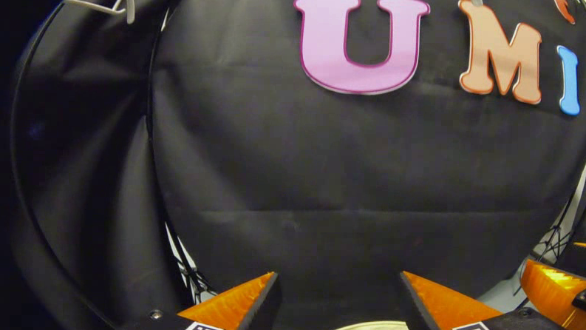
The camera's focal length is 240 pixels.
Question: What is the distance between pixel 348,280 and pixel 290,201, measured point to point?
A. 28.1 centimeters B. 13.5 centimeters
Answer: A. 28.1 centimeters

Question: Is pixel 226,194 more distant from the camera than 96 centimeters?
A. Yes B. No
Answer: B. No

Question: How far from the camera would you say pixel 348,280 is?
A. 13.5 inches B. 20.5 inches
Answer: B. 20.5 inches

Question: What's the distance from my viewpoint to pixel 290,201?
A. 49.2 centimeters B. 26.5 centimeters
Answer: A. 49.2 centimeters

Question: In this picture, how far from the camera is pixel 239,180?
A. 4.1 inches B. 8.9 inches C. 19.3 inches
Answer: C. 19.3 inches

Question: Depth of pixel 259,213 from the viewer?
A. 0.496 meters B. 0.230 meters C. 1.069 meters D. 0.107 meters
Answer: A. 0.496 meters

